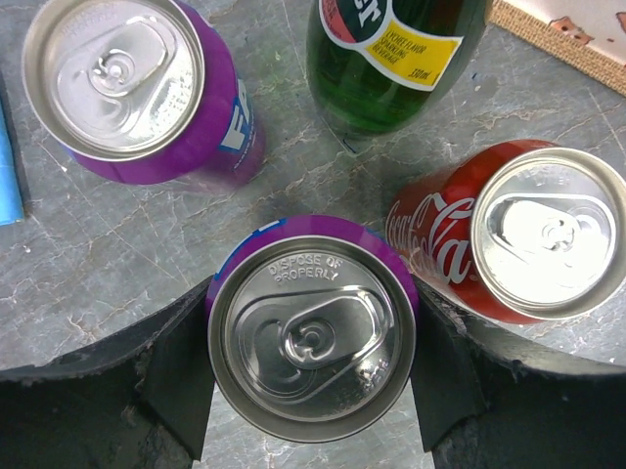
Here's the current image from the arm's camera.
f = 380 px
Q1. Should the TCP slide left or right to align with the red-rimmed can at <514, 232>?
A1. right

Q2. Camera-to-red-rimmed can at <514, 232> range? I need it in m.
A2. 0.116 metres

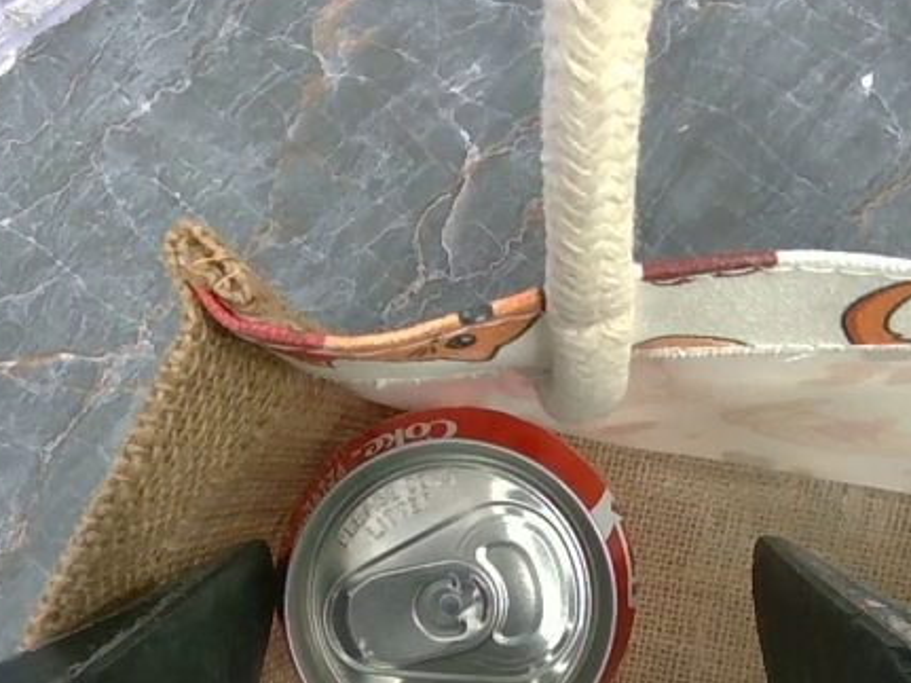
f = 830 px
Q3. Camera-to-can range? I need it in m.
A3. 0.136 metres

